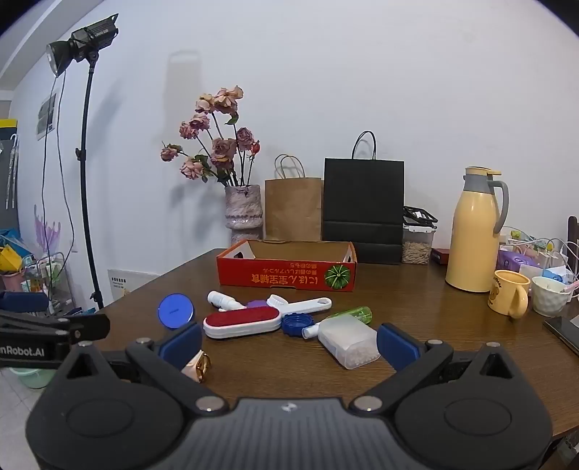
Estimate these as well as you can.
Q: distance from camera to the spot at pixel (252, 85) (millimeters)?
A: 858 mm
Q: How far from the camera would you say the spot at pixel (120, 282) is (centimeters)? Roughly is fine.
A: 126 cm
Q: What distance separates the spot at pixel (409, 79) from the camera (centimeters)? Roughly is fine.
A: 72 cm
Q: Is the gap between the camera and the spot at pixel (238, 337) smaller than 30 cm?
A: no
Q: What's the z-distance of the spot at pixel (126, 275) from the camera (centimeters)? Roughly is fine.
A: 124 cm
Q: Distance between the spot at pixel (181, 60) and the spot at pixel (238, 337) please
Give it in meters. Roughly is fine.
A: 1.19 m
